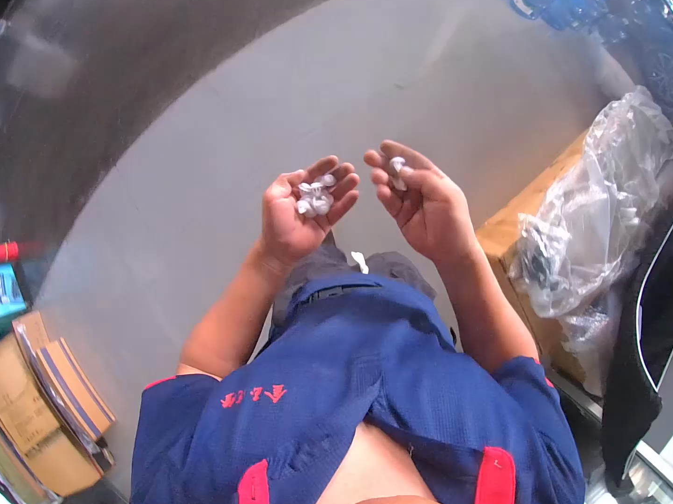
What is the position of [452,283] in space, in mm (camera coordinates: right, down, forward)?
(145, 39, 337)

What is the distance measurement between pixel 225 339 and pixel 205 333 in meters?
0.031

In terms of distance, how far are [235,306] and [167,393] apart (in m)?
0.151

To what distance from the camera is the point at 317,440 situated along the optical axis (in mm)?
171

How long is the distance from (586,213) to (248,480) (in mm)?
1400

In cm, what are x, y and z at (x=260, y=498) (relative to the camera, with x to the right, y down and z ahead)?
(-4.7, 15.2, 12.3)

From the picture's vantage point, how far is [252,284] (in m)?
0.369

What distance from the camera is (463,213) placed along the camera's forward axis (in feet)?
1.001

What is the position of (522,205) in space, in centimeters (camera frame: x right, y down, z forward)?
(89.8, -22.9, 116.7)

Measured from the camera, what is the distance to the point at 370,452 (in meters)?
0.170

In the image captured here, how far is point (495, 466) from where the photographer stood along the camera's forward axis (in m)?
0.123

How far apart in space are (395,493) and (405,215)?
29.6 centimetres

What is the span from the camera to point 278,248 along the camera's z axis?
371mm

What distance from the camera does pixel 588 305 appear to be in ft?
3.127

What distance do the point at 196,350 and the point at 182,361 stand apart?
34 millimetres

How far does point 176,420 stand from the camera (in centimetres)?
21.5

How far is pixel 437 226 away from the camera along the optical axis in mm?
310
